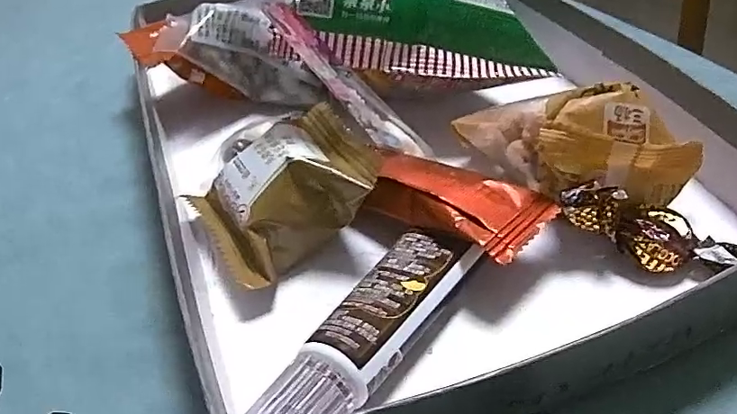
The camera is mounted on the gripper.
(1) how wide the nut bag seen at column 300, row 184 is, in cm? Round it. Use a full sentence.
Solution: The width of the nut bag seen at column 300, row 184 is 4 centimetres.
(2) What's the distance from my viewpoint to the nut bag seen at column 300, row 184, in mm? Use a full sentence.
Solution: In camera coordinates, the nut bag seen at column 300, row 184 has a depth of 203 millimetres.
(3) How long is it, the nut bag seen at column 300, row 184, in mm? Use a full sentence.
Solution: A ruler laid along the nut bag seen at column 300, row 184 would read about 58 millimetres.
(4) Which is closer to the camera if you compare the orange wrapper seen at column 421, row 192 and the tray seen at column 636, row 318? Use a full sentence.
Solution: Of the two, the orange wrapper seen at column 421, row 192 and the tray seen at column 636, row 318, the one nearest the camera is the tray.
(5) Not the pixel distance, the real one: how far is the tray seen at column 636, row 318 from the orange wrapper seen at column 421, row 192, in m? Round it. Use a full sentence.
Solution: The straight-line distance between the tray seen at column 636, row 318 and the orange wrapper seen at column 421, row 192 is 0.08 metres.
